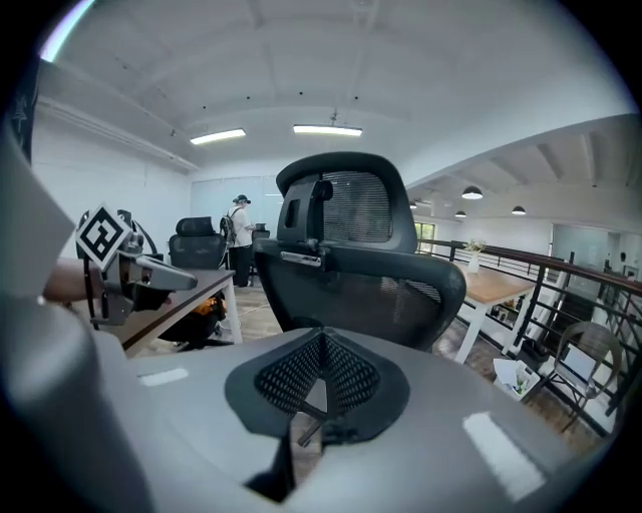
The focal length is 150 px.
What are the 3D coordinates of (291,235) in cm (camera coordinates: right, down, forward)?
(-4.9, -2.9, 23.4)

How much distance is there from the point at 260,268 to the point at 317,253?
0.280m

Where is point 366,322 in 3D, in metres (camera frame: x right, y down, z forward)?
(0.096, 0.148, 0.309)

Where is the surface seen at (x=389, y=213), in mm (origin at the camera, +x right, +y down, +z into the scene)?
(116, -71, 246)

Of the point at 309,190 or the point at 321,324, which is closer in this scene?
the point at 309,190

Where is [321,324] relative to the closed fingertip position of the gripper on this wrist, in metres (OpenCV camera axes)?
(0.004, 0.146, 0.304)

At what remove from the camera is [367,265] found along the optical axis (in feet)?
0.711

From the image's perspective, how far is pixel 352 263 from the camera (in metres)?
0.225

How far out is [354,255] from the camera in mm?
222

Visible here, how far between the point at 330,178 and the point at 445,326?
31.2cm

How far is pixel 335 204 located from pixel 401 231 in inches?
4.87

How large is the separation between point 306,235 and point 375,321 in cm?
22.7

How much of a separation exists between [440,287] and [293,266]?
11.94 inches

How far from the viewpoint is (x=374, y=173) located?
0.730 feet

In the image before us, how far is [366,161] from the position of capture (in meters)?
0.208

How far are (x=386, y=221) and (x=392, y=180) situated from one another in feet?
0.229

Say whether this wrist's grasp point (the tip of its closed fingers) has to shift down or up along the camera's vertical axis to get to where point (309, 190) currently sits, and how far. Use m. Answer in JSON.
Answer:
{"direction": "up", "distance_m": 0.152}

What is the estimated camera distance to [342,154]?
0.210 metres

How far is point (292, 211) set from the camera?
242mm

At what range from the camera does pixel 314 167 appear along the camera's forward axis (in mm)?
241

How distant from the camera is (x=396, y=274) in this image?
0.200 metres
